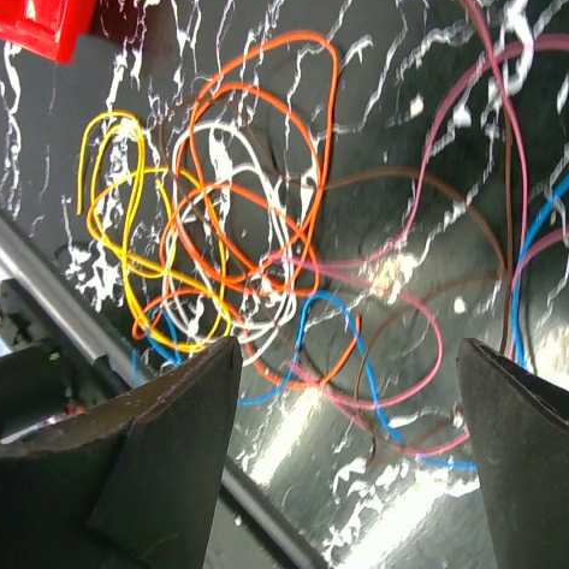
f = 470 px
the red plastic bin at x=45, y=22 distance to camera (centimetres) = 26.3
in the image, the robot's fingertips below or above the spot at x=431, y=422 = above
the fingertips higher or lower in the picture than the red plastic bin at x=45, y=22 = lower
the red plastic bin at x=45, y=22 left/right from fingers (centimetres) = 17.2 to the left
